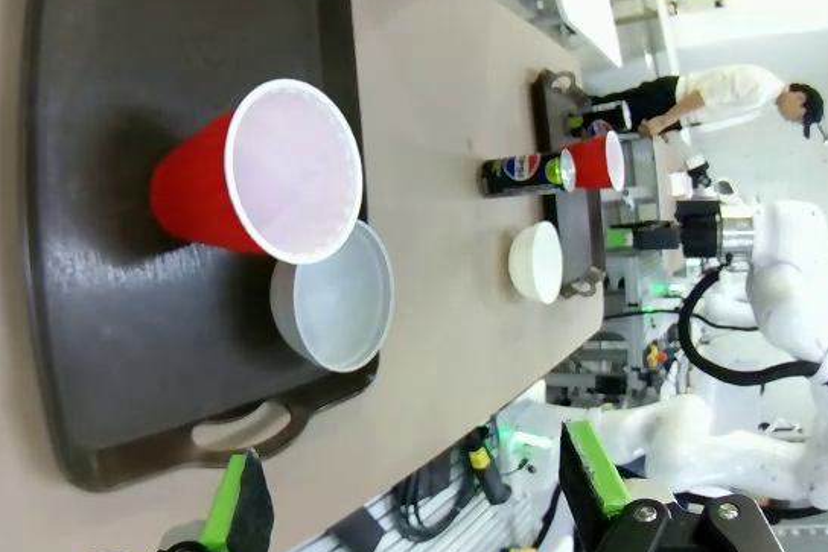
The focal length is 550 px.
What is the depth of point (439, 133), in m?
0.643
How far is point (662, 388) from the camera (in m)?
2.513
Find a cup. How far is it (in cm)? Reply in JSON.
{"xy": [257, 175], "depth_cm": 34.7}
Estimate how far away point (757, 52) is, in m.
3.268
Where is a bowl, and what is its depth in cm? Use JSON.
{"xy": [334, 295], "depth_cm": 44.6}
